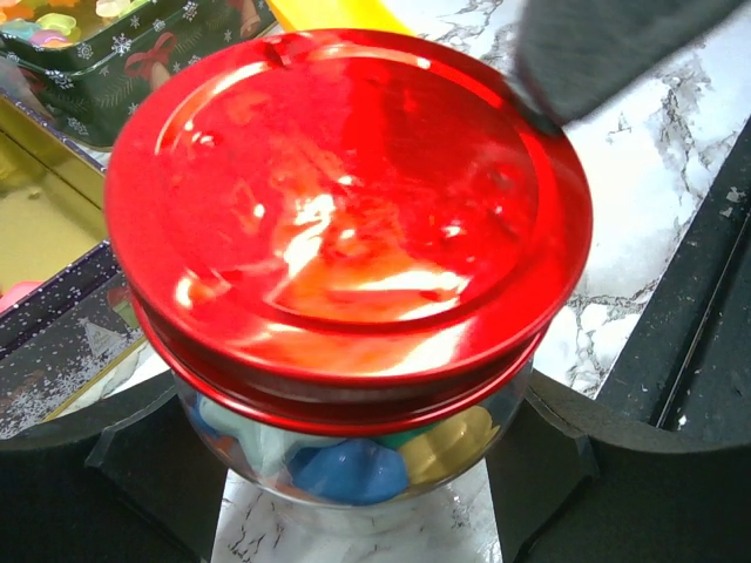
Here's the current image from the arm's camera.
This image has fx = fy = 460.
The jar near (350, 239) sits 98 mm from the gripper's fingertips.
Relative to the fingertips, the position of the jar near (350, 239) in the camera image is higher.
